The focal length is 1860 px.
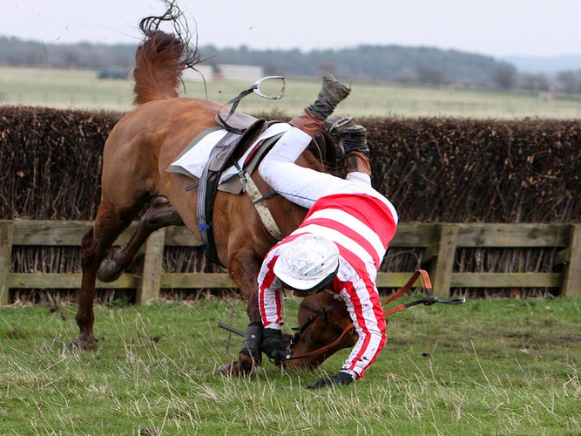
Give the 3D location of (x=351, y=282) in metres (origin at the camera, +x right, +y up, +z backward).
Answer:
(0.35, -0.37, -10.60)

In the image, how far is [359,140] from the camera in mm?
13356

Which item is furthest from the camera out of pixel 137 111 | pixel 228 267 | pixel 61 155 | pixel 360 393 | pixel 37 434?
pixel 61 155

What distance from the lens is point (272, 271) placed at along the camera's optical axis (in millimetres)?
11173

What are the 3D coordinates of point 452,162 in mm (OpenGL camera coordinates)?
(1795, 613, -20596)

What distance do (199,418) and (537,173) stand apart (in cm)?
1195

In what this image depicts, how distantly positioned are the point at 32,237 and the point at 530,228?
224 inches

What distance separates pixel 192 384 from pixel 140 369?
4.86 ft

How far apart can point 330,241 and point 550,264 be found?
11.4m

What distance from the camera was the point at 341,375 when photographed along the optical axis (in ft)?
35.7

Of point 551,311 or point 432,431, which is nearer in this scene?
point 432,431

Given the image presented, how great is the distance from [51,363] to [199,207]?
1510mm

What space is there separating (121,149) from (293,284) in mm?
5422

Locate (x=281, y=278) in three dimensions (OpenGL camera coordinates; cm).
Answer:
(-5, -33, -1013)

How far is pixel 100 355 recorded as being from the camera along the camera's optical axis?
14.5 meters

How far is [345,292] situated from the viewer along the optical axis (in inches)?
422

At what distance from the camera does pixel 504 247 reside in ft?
68.7

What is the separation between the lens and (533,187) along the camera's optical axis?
21136 mm

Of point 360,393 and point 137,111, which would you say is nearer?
point 360,393

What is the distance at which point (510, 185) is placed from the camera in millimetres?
21091

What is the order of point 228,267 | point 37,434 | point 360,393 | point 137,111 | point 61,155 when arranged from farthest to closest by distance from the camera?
point 61,155
point 137,111
point 228,267
point 360,393
point 37,434

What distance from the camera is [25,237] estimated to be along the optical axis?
60.5 ft

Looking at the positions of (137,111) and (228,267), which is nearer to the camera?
(228,267)
